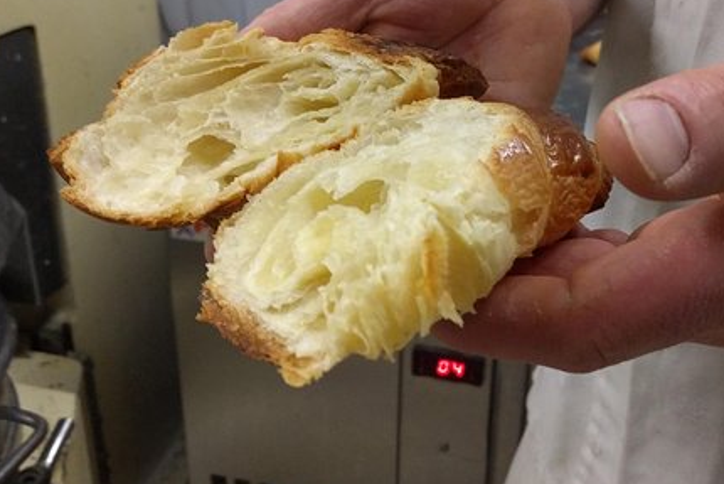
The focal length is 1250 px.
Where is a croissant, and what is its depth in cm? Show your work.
Pixel: (332, 186)
Endpoints: (54, 150), (595, 206)
Size in pixels = sqrt((595 - 54)^2 + (206 - 150)^2) = 544 px
True size ≈ 13.0 cm
Distance = focal length * true size / size in pixels = 1250 * 13.0 / 544 = 29.9 cm
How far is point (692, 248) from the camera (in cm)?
27.8
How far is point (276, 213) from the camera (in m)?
0.297
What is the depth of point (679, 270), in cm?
27.7
